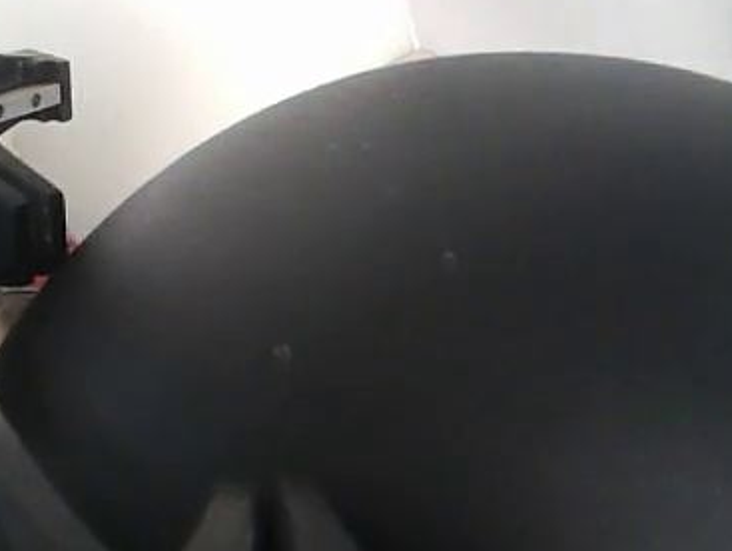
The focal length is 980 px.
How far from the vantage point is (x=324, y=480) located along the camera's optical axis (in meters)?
0.137

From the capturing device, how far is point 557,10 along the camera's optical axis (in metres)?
0.819

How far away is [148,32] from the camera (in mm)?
949

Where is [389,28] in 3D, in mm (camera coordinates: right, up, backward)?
(25, 264, -1067)

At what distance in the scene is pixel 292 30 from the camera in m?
1.019

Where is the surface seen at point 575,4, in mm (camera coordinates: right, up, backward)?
(162, 211, -795)

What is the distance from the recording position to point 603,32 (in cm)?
78.4

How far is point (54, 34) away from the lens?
0.907 metres

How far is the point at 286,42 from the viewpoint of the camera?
3.355 ft

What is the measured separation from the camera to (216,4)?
0.965 metres

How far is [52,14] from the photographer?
895 mm
